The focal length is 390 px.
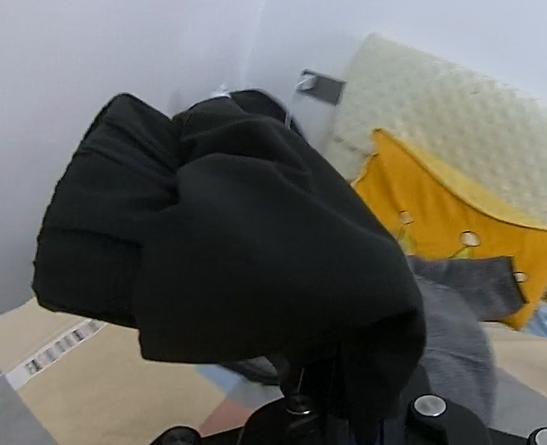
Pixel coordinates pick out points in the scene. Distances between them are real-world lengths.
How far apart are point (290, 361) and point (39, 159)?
41.48 inches

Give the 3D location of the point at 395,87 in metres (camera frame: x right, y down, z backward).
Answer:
(0.345, -0.399, -1.060)

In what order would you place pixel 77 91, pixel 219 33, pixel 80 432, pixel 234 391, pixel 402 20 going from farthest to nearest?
pixel 219 33 > pixel 402 20 > pixel 77 91 > pixel 234 391 > pixel 80 432

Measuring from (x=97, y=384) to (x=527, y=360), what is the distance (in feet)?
2.430

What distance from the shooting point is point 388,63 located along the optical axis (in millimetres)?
1066

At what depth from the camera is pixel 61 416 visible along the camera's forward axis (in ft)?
1.348

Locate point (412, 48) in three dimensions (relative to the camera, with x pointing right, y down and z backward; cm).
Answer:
(39.0, -52.4, -102.8)

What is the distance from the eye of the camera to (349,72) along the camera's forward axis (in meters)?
1.139

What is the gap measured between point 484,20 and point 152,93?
1.043 metres

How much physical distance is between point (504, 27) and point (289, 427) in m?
1.233

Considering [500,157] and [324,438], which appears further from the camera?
[500,157]

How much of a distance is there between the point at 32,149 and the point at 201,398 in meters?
0.775

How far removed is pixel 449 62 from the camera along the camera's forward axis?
975 millimetres

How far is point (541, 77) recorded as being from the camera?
88.4 cm

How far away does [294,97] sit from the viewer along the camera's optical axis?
1371 millimetres

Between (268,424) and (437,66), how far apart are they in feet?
3.728

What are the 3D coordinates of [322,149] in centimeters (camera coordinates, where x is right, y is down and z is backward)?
(16.9, -25.7, -135.5)

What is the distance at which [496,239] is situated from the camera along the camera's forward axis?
34.32 inches

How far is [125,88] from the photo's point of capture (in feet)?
3.464

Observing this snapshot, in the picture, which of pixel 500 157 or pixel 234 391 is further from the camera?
pixel 500 157

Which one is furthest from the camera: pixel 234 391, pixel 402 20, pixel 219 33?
pixel 219 33

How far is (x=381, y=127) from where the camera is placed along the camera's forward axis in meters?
1.097

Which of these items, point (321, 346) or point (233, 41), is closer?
point (321, 346)
